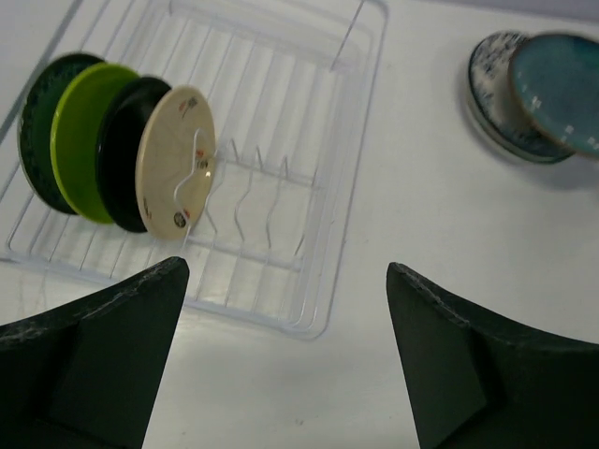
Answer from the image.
If the dark green plate at pixel (51, 84) were pushed directly toward the centre of the photo, which way would it move in the image, right or left?
right
Which edge of the photo, left or right, is the dark green plate at pixel (51, 84) nearer to?
left
